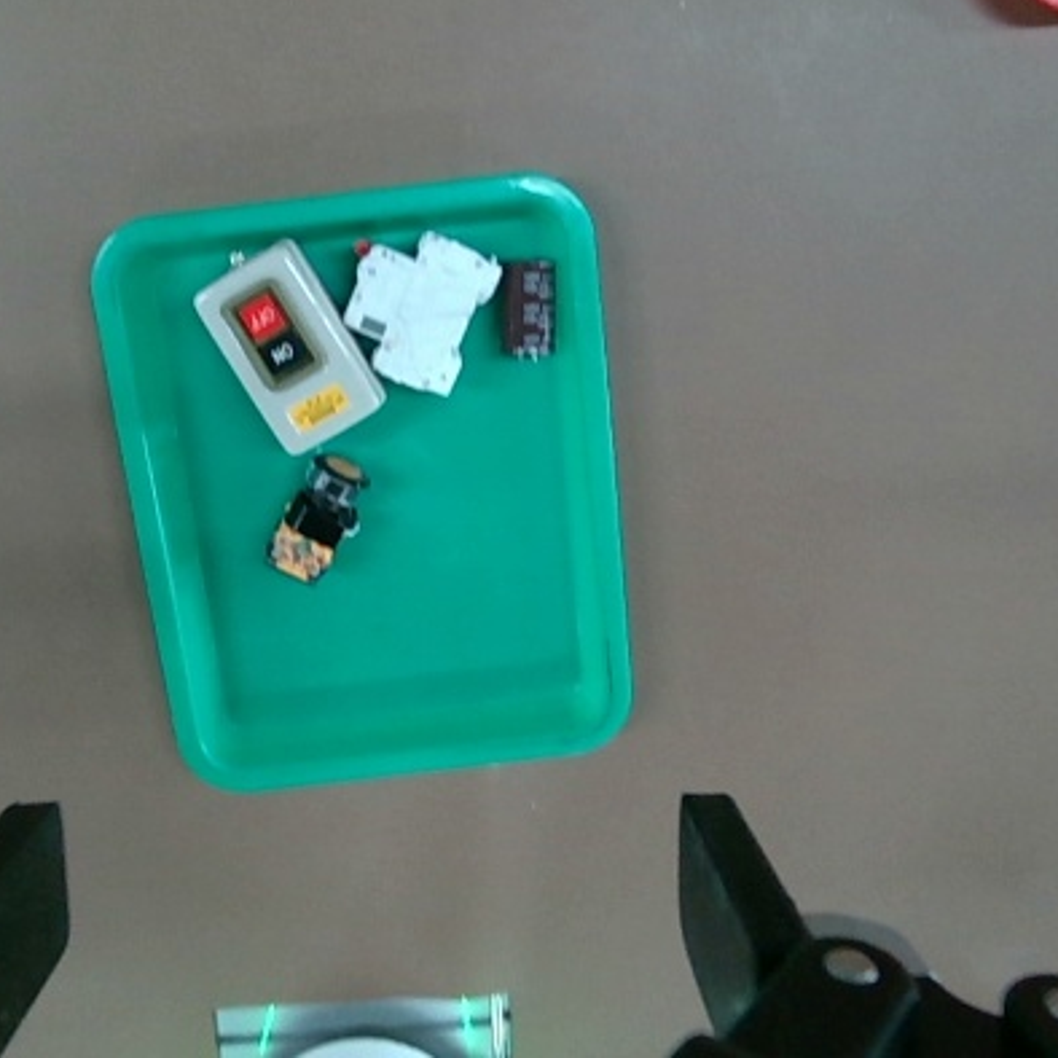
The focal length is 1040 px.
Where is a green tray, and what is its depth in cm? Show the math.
Pixel: (412, 680)
Edges: (335, 193), (403, 772)
Span in pixels = √((403 − 335)² + (772 − 193)²) = 583 px
True span ≈ 33.1 cm
Depth = focal length × true span ÷ span in pixels = 1040 × 33.1 ÷ 583 = 59.0 cm
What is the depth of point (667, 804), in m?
0.652
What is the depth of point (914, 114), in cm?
55.7
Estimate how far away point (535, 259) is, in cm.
56.0
